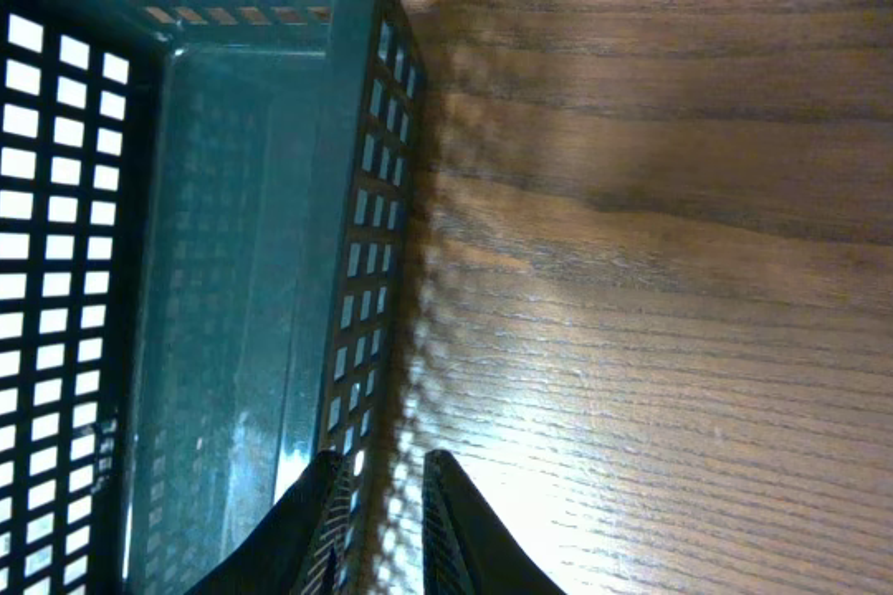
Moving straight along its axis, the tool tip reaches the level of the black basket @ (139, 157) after 0.13m.
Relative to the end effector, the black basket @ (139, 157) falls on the left.
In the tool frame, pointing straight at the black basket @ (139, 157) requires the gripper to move up.
